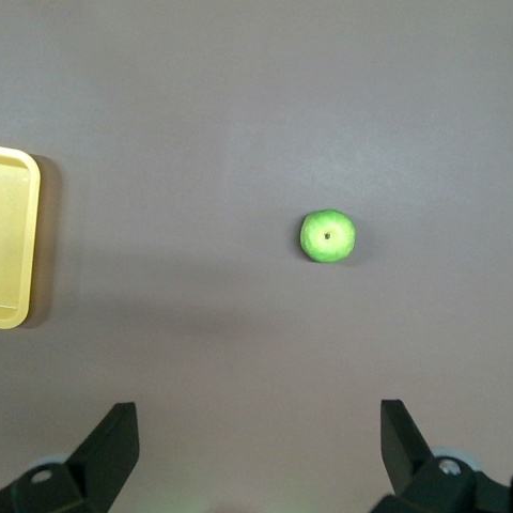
For alignment with the small round bright green apple, how should the TCP move across and up or down in its own frame?
right by 7.1 cm, then up by 5.1 cm
How far forward along the tool axis does the small round bright green apple sit relative to the gripper's fingertips?
40.8 cm
